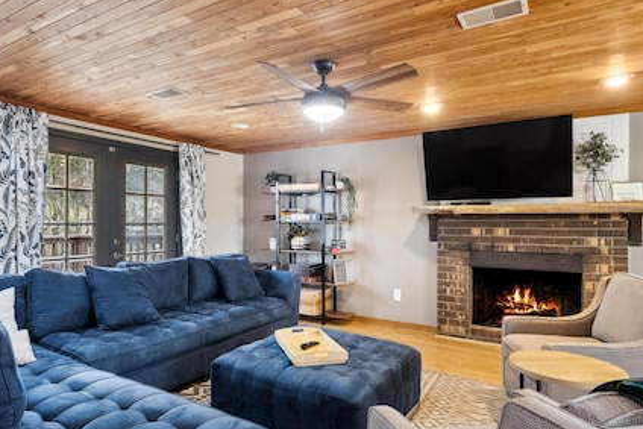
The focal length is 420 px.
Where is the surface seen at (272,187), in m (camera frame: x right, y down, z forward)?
(-0.71, -0.38, 5.78)

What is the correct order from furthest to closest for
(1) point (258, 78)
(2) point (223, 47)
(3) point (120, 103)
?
(3) point (120, 103)
(1) point (258, 78)
(2) point (223, 47)

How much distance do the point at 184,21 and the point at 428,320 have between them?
405 cm

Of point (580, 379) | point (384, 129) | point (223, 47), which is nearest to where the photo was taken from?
point (580, 379)

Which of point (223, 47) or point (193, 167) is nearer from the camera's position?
point (223, 47)

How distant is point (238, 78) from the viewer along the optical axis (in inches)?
122

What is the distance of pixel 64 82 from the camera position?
10.2 feet

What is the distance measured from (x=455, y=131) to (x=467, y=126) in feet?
0.46

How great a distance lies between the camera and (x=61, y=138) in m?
3.99

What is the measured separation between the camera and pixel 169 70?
2920 mm

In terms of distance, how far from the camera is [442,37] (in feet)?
8.22

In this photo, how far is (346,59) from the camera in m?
2.80

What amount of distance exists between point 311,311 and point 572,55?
3.64 metres

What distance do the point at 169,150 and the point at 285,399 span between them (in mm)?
3856

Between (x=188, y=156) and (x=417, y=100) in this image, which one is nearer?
(x=417, y=100)

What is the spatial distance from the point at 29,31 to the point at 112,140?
2298mm

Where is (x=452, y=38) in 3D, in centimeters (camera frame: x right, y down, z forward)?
(74, -101, 253)

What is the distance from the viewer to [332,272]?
5.31 meters

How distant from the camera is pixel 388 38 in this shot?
250 cm

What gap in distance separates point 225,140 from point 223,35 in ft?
10.2

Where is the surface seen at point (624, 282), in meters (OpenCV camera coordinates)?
(1.96, 0.45, 2.97)

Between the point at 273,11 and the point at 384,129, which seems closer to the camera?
the point at 273,11

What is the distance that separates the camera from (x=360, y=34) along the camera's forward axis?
243 centimetres
